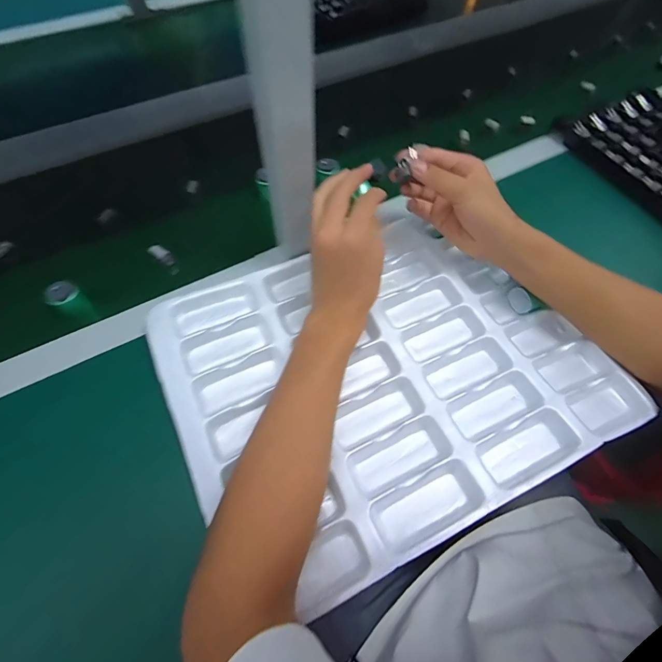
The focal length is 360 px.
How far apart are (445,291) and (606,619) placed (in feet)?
1.12

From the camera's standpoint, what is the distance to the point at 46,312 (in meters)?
0.42

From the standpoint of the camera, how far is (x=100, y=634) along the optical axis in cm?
46.0

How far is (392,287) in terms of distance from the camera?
439mm

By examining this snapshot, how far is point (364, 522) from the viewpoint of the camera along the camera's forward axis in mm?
316

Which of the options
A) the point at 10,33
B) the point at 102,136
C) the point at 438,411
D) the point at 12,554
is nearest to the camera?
the point at 438,411

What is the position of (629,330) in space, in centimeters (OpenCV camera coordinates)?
(30.6, -0.3, 37.1)

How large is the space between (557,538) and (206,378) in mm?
434

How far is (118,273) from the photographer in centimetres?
50.6

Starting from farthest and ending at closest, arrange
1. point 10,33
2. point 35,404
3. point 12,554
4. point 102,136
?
point 10,33, point 102,136, point 35,404, point 12,554

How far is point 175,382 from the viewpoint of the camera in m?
0.35

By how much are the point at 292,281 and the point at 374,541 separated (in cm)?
27.8

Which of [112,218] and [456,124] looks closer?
[112,218]

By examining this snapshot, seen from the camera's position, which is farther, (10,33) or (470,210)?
(10,33)

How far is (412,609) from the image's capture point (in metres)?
0.42

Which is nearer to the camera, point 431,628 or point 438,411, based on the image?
point 438,411

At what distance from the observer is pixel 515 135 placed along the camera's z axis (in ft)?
1.89

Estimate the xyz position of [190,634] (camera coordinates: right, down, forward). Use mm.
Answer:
(-92, 197, 254)

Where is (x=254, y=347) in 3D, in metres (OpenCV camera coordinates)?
(-0.083, 0.015, 0.396)

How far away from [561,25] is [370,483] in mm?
915

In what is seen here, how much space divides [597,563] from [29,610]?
23.50 inches

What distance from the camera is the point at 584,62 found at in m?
0.65

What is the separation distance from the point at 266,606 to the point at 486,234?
372 millimetres
